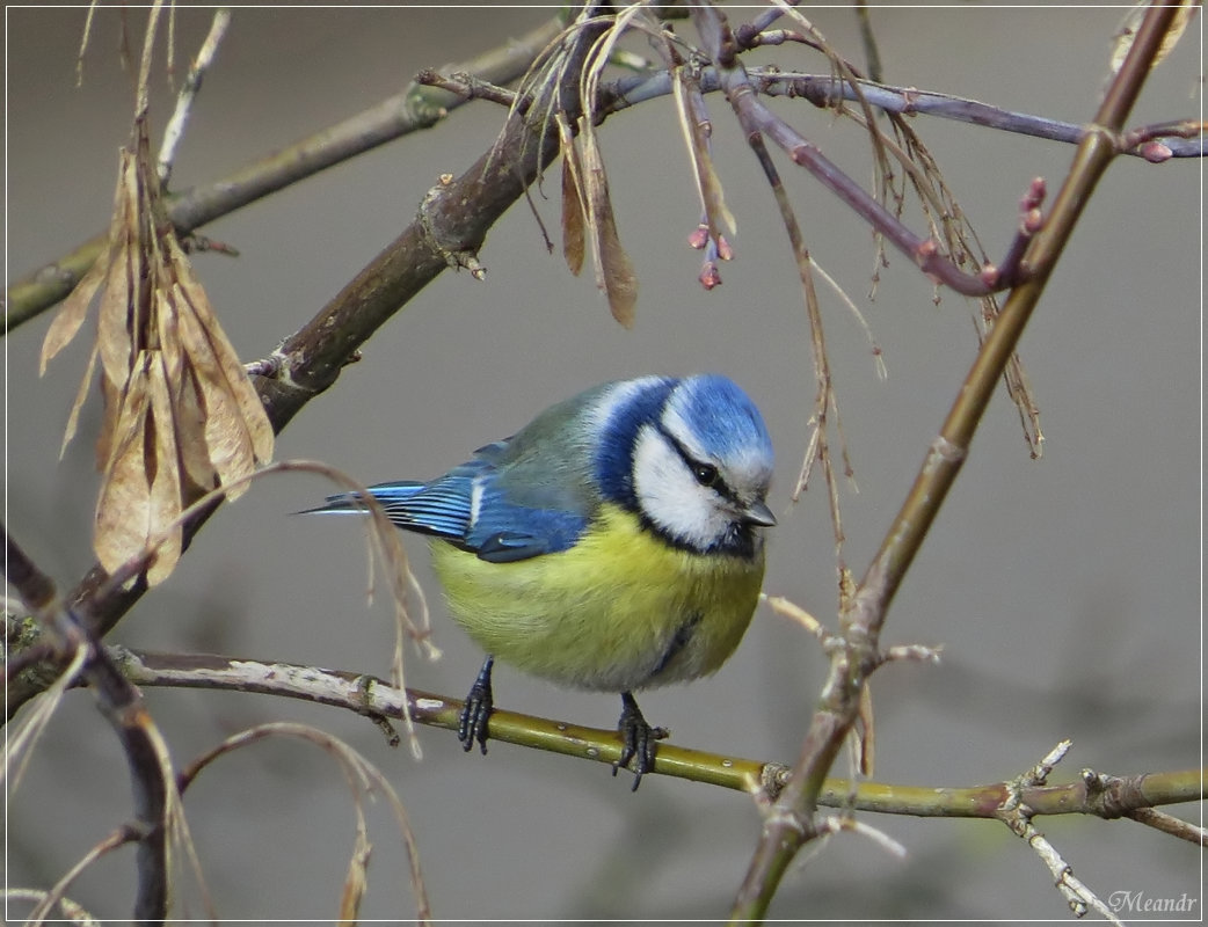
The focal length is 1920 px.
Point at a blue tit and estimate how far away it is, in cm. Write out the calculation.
Location: (604, 541)
Edge pixels: (456, 617), (771, 451)
Size in pixels = √((771 − 456)² + (617 − 451)²) = 356 px
True size ≈ 5.8 cm
Depth = focal length × true size / size in pixels = 1920 × 5.8 / 356 = 31.3 cm
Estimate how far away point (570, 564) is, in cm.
30.9
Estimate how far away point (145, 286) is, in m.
0.214
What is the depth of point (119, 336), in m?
0.214
